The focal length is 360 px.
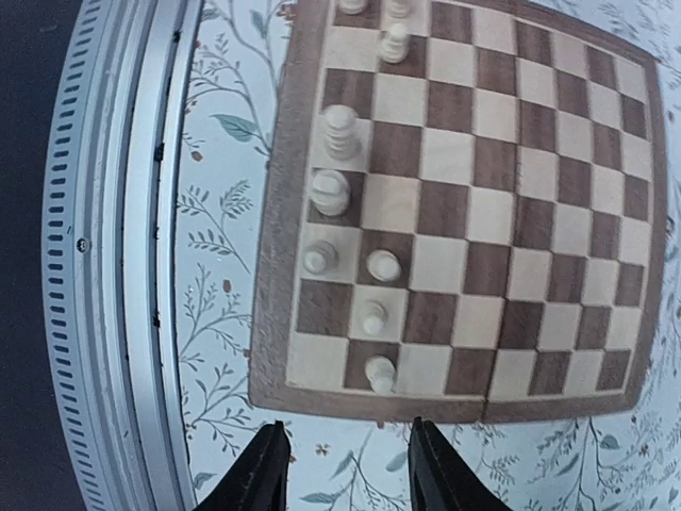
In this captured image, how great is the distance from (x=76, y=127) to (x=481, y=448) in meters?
0.390

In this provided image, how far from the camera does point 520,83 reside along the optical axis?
0.191 metres

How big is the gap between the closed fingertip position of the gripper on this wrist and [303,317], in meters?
0.108

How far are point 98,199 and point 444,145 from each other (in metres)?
0.234

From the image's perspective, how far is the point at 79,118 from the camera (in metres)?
0.217

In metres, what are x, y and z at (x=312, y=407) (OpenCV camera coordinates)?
(-0.018, 0.090, 0.200)

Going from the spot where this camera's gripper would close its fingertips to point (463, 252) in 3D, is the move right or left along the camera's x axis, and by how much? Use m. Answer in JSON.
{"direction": "right", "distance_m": 0.066}

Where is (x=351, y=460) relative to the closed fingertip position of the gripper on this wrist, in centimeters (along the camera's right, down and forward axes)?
(0.5, 9.3, 13.3)

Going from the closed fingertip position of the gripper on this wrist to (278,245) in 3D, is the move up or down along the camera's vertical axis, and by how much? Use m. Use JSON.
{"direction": "up", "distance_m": 0.056}

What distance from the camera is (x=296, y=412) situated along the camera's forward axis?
0.658ft

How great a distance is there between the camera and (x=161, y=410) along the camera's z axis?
22.6 cm

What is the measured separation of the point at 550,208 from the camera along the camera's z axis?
194 mm

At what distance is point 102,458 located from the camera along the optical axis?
0.746ft

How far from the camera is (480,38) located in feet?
0.624

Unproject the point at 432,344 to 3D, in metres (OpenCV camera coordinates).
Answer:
(0.051, 0.052, 0.198)

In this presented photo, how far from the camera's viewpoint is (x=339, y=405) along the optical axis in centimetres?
20.0

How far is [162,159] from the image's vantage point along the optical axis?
221mm

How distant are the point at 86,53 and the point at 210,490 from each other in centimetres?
36.4

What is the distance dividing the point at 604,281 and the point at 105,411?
0.376 m

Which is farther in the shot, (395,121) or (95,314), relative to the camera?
(95,314)

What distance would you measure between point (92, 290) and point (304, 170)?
0.588 feet

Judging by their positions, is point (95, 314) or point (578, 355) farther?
point (95, 314)

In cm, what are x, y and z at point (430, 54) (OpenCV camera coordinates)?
(5.3, -11.9, 19.1)

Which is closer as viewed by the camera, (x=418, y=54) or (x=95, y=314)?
(x=418, y=54)

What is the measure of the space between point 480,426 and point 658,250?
18.4 centimetres
